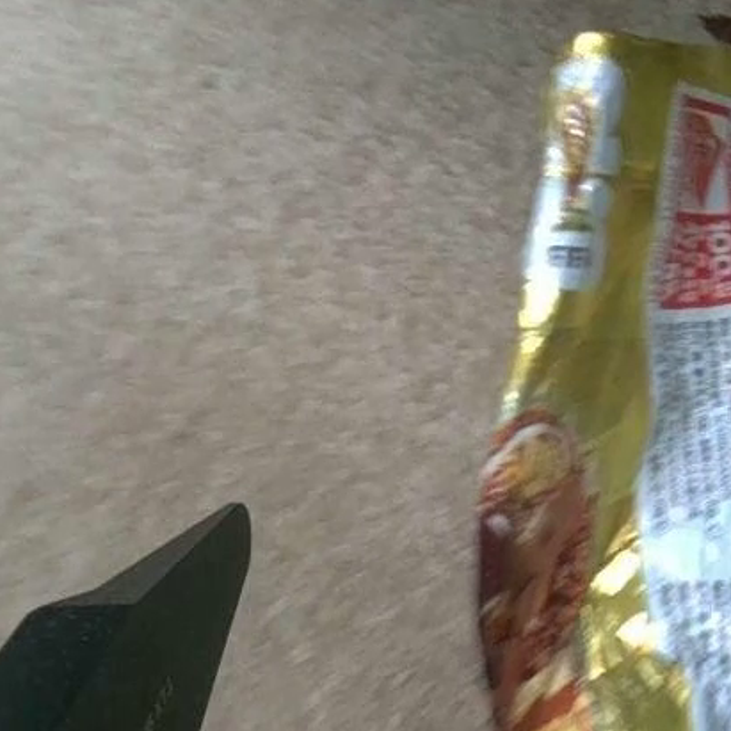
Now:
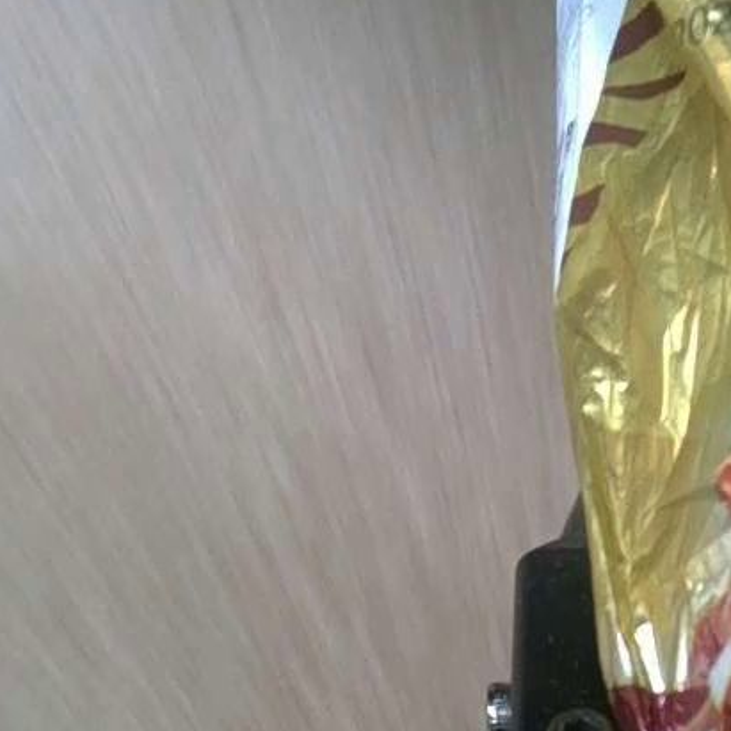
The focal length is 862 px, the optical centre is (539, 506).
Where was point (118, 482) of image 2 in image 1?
[296, 504]
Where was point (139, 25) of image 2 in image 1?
[296, 115]
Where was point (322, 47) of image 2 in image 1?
[455, 137]
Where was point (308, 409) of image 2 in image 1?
[452, 446]
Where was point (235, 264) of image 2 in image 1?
[387, 322]
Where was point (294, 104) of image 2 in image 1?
[432, 186]
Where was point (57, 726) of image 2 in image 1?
[253, 702]
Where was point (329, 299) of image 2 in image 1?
[468, 354]
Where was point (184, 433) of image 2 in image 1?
[349, 464]
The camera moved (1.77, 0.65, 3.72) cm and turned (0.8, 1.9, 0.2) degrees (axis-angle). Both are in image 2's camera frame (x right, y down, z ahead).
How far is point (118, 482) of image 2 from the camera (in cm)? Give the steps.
Match in image 1: (296, 504)
Lens distortion: small
With the camera's turn undone = (296, 504) rotated by (-0.8, -1.9, -0.2) degrees = (265, 517)
Disparity in x = 265 − 118 = 147 px
Pixels from centre = 265 − 539 = -274 px
Depth = (focal length × move right − pixels from centre × move ahead) / disparity = (862 × 1.77 − (-274) × 3.72) / 147 = (1525.74 − (-1019.28)) / 147 = 2545.02 / 147 = 17.3 cm
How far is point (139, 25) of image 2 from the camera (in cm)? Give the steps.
Match in image 1: (296, 115)
Lens distortion: small, but non-square pixels can throw off triangulation
Estimated depth ≈ 20.0 cm
